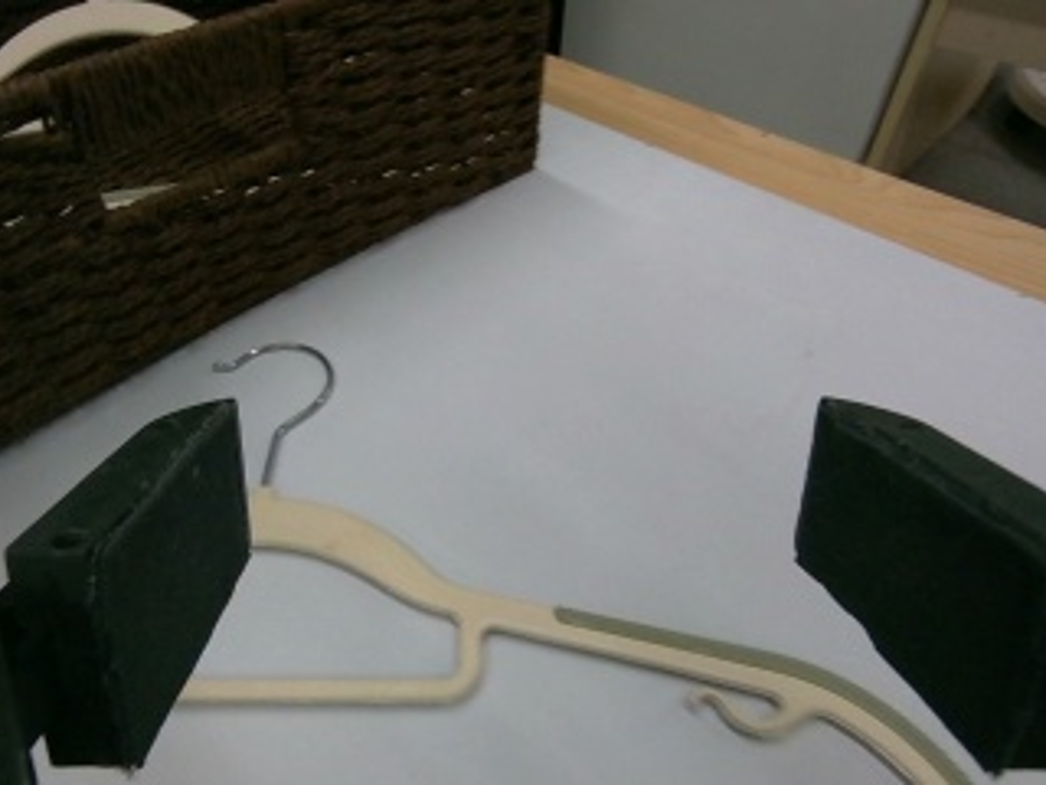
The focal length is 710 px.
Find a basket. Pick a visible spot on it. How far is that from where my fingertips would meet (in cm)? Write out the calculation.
Where the fingertips would meet: pixel (515, 433), depth ≈ 11.2 cm
Basket: pixel (96, 210), depth ≈ 24.6 cm
Ahead = object depth - fingertip depth = 24.6 - 11.2 = 13.4 cm
Right of the fingertips ≈ -13.5 cm
Down from the fingertips ≈ -6.9 cm
Straight-line distance = √(ahead² + right² + down²) = √(13.4² + (-13.5)² + (-6.9)²) = 20.2 cm
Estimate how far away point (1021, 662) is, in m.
0.067
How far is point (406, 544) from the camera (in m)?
0.239
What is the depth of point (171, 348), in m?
0.303
